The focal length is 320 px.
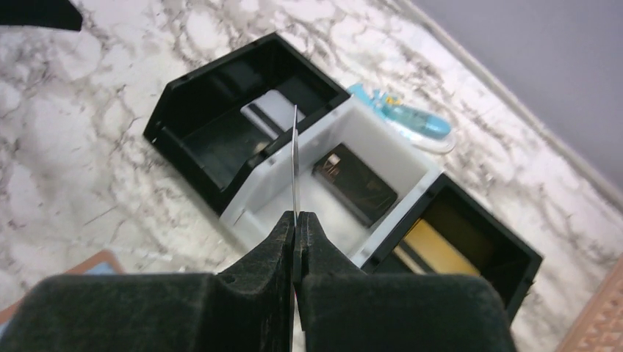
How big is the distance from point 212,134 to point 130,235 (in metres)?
0.137

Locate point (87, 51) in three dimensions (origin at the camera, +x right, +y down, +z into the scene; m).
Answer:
(-0.282, -0.158, 0.391)

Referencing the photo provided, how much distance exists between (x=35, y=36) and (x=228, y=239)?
35.4 centimetres

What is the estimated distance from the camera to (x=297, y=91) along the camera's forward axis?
15.19 inches

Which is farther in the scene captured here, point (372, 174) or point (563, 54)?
point (563, 54)

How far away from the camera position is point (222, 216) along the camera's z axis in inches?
11.54

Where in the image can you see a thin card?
(296, 157)

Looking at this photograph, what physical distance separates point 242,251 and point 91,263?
0.132 metres

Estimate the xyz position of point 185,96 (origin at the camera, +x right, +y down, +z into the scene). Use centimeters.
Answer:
(-12.8, -8.1, 31.5)

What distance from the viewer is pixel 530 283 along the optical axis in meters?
0.278

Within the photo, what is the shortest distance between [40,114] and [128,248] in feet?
0.614

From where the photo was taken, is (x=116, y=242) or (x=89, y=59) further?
(x=89, y=59)

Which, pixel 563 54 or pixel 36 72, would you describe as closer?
pixel 36 72

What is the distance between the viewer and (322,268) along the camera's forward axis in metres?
0.081

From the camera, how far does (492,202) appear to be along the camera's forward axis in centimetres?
40.9

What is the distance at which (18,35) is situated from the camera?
382 mm

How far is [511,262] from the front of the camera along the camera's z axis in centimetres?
30.6

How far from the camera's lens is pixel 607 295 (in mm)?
357
